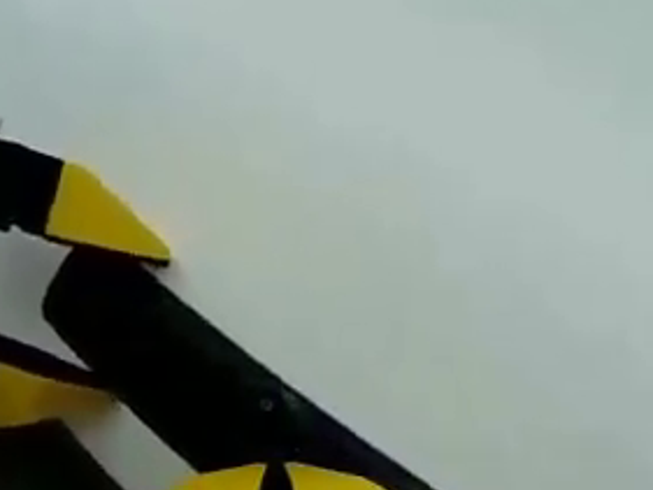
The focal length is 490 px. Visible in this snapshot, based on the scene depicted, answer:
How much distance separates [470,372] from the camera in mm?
133

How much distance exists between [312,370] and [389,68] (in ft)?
0.329

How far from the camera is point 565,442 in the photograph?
12.3 centimetres

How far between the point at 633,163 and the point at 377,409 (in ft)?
0.366

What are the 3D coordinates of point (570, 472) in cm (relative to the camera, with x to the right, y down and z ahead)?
(7.3, 6.6, 12.0)

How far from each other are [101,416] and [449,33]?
177 millimetres

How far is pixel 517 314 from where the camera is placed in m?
0.133

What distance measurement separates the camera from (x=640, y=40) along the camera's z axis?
0.142 m

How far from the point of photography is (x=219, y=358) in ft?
0.452

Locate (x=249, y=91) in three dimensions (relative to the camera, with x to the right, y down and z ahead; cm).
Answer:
(-2.6, -5.4, 16.5)

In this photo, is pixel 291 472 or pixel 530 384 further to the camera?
pixel 530 384

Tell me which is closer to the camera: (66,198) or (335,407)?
(66,198)

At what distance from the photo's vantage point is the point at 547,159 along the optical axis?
0.141m

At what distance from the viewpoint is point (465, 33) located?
15.4cm

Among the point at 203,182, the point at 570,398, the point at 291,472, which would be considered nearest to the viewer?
the point at 291,472

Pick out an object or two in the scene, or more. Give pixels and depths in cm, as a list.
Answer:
- white tabletop (514,82): 14.8 cm

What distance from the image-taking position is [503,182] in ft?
0.466

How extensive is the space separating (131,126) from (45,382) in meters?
0.100
